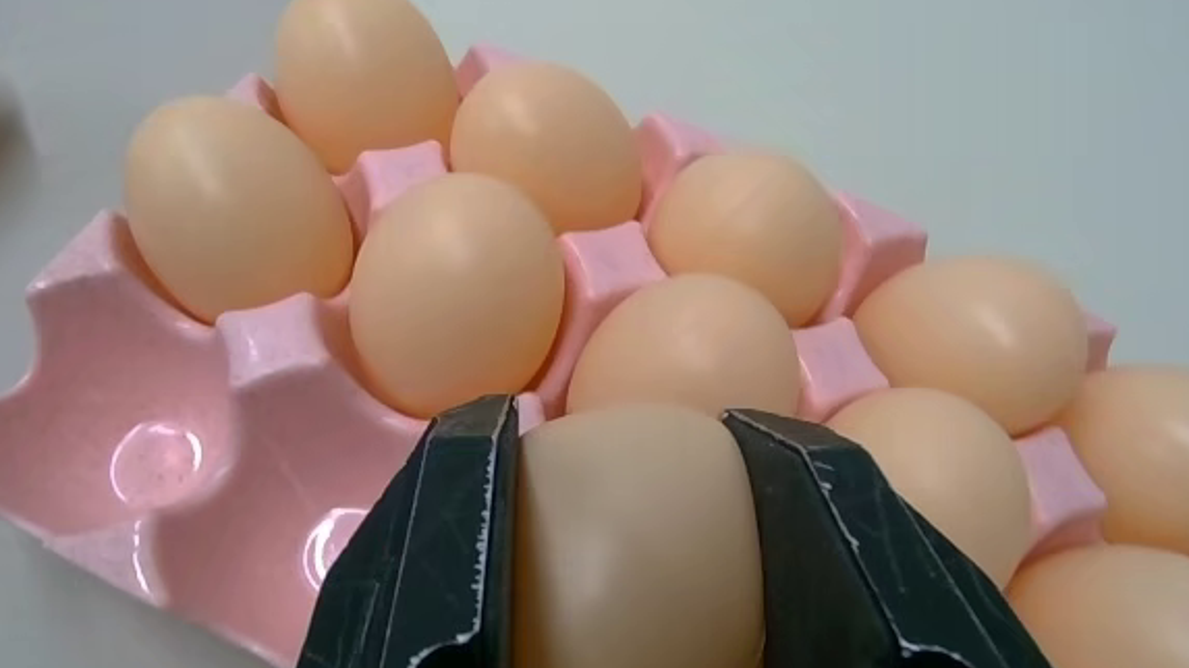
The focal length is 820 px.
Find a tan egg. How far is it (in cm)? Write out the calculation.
Pixel: (538, 127)
Edges: (470, 93), (639, 194)
Size in the image = sqrt((639 - 470)^2 + (194 - 93)^2) = 197 px
Real size ≈ 4.3 cm
Depth = focal length * real size / size in the image = 820 * 4.3 / 197 = 17.9 cm
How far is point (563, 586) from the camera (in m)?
0.08
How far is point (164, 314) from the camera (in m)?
0.16
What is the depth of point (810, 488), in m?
0.07
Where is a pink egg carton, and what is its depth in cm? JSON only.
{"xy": [202, 465], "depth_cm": 15.6}
